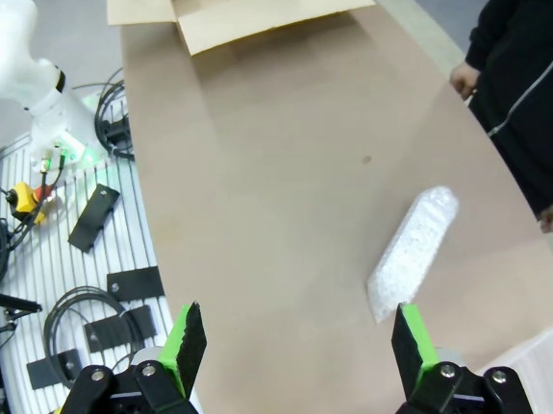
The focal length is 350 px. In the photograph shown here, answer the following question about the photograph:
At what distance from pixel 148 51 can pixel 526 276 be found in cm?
84.3

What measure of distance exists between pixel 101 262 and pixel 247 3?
0.579m

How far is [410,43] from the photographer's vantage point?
2.090ft

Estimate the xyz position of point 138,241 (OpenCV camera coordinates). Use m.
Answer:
(-0.276, 0.069, 0.664)

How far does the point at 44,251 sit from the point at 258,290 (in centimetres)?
54.0

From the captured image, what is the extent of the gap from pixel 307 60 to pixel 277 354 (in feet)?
1.694

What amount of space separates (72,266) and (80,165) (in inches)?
9.43

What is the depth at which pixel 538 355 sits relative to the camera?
1.275 feet

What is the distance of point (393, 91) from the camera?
588mm

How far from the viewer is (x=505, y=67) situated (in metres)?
0.523

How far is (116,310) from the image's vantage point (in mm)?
586

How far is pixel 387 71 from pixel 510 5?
0.303 metres

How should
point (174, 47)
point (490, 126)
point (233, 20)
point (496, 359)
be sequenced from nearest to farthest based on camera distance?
point (496, 359) < point (233, 20) < point (490, 126) < point (174, 47)

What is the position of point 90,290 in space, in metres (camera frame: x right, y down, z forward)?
(-0.368, 0.164, 0.612)

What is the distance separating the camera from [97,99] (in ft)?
2.642

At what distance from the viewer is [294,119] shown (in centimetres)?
57.5

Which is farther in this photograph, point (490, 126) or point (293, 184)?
point (490, 126)

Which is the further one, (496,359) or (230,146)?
(230,146)

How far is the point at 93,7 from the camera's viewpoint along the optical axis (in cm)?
229.1

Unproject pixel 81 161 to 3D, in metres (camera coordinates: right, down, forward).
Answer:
(-0.459, -0.108, 0.731)

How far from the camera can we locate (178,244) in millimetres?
504

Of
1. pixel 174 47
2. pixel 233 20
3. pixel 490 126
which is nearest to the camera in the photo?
pixel 233 20

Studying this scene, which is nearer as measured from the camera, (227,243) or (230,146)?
(227,243)
